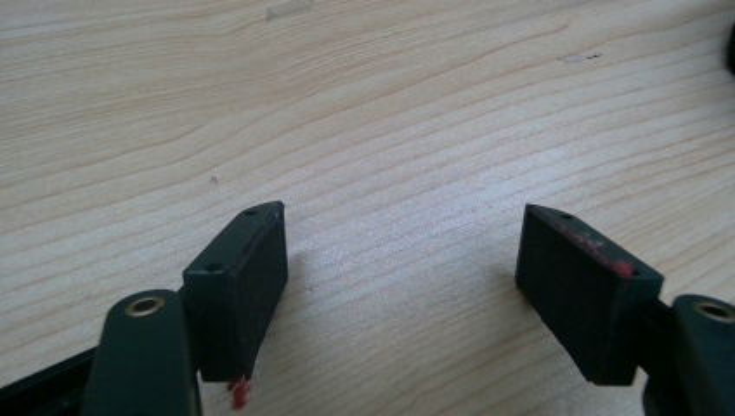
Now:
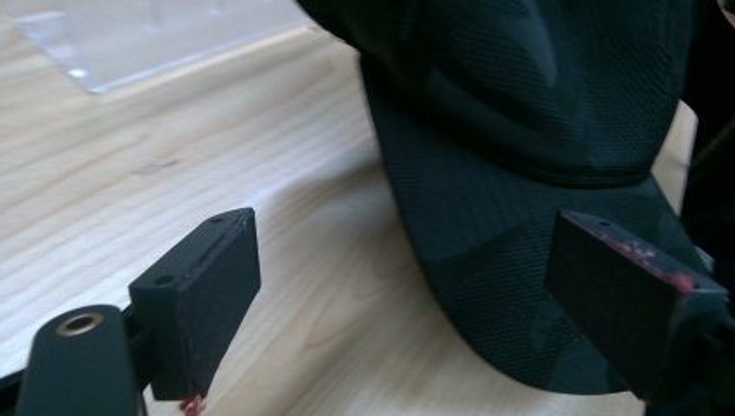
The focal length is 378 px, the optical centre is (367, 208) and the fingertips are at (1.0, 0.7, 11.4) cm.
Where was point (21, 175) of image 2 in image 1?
[458, 43]
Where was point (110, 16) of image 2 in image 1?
out of view
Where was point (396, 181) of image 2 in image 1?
out of view
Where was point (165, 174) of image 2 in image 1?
[588, 65]
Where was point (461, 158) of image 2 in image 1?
out of view
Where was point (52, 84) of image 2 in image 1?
out of view
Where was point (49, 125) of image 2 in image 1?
[479, 5]
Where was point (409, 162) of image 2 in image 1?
out of view
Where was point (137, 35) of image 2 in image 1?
out of view
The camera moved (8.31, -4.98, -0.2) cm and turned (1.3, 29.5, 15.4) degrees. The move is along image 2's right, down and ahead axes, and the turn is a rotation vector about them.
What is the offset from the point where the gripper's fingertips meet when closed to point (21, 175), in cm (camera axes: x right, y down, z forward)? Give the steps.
In image 1: (458, 43)
Lens distortion: small
With the camera's turn undone = (458, 43) rotated by (-1.3, -29.5, -15.4) degrees = (213, 55)
Shift in x = 213 - 21 = 192 px
Pixels from centre = 213 - 367 = -154 px
Depth = (focal length × move right - pixels from centre × move ahead) / shift = (378 × 8.31 - (-154) × (-0.2)) / 192 = (3141.18 - 30.8) / 192 = 3110.38 / 192 = 16.2 cm
Right of the camera ≈ -15.0 cm
Down from the camera ≈ -1.4 cm
Offset = (right, down, depth) - fingertips = (-15.0, -1.4, 16.2) - (1.0, 0.7, 11.4) = (-16.0, -2.1, 4.8) cm
Would closing now pinch that exact spot? no
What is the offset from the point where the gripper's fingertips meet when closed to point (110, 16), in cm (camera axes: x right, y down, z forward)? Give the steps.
In image 1: out of view, so can't triangulate
Estimated depth ≈ 17.1 cm
Right of the camera ≈ -11.8 cm
Down from the camera ≈ -8.8 cm
Offset = (right, down, depth) - fingertips = (-11.8, -8.8, 17.1) - (1.0, 0.7, 11.4) = (-12.8, -9.5, 5.7) cm
Would closing now pinch that exact spot? no
